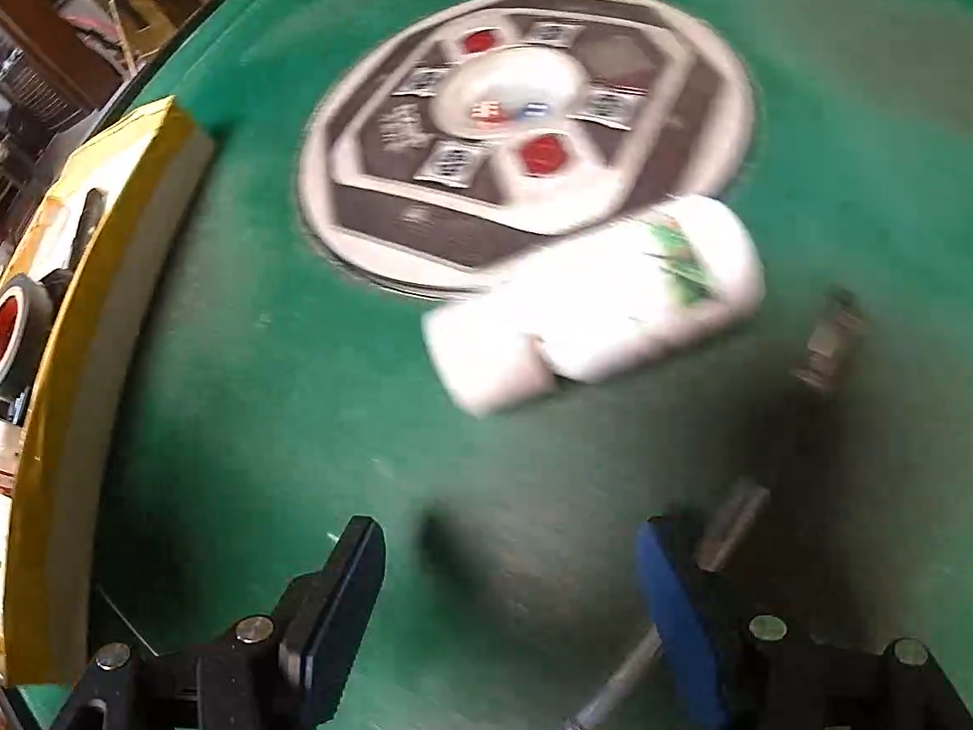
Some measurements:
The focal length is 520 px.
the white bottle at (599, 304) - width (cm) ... 3.6
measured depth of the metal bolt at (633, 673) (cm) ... 11.5
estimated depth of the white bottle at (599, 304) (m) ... 0.117
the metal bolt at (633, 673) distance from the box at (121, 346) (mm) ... 237
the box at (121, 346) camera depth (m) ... 0.184
